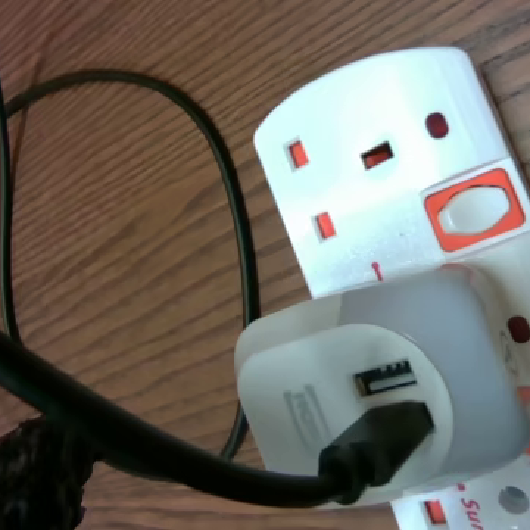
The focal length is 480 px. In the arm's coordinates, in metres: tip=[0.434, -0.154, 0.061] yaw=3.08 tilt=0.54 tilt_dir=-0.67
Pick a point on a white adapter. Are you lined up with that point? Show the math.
White adapter: pixel (382, 345)
Where the gripper would land: (343, 417)
Offset right in the image ≈ 0.008 m
Offset up in the image ≈ 0.018 m
Image right, in the arm's axes = (cos(yaw), sin(yaw)) = (cos(3.08), sin(3.08)) = (-0.998, 0.062)
Image up, in the arm's axes = (-sin(yaw), cos(yaw)) = (-0.062, -0.998)
Move = offset right * image right + offset up * image up = 0.008 * (-0.998, 0.062) + 0.018 * (-0.062, -0.998) = (-0.009, -0.017) m
Goal = tip + move = (0.434, -0.154) + (-0.009, -0.017) = (0.425, -0.171) m
Distance to move = sqrt((-0.009)^2 + (-0.017)^2) = 0.019 m
Lined up (within 0.02 m)? 0.019 < 0.02, so yes
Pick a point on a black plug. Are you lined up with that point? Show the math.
Black plug: pixel (365, 455)
Where the gripper would land: (343, 417)
Offset right in the image ≈ 0.013 m
Offset up in the image ≈ 0.004 m
Image right, in the arm's axes = (cos(yaw), sin(yaw)) = (cos(3.08), sin(3.08)) = (-0.998, 0.062)
Image up, in the arm's axes = (-sin(yaw), cos(yaw)) = (-0.062, -0.998)
Move = offset right * image right + offset up * image up = 0.013 * (-0.998, 0.062) + 0.004 * (-0.062, -0.998) = (-0.013, -0.003) m
Goal = tip + move = (0.434, -0.154) + (-0.013, -0.003) = (0.421, -0.157) m
Distance to move = sqrt((-0.013)^2 + (-0.003)^2) = 0.013 m
Lined up (within 0.02 m)? 0.013 < 0.02, so yes
